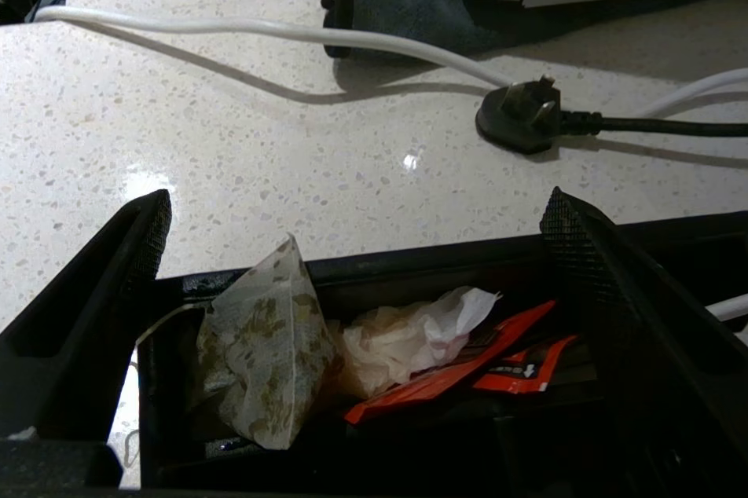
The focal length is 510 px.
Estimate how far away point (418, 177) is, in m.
0.25
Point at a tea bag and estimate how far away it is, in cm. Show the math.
Position in the image: (265, 345)
Edge pixels: (227, 423), (303, 263)
Apparent size = sqrt((303 - 227)^2 + (423 - 263)^2) = 177 px
True size ≈ 3.9 cm
Distance from the camera = focal length * true size / apparent size = 510 * 3.9 / 177 = 11.2 cm
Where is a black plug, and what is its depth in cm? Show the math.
Position in the image: (517, 119)
Edge pixels: (511, 85), (530, 153)
Apparent size = sqrt((530 - 511)^2 + (153 - 85)^2) = 71 px
True size ≈ 3.6 cm
Distance from the camera = focal length * true size / apparent size = 510 * 3.6 / 71 = 25.9 cm
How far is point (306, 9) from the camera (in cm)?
30.3
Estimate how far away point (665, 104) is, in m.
0.27
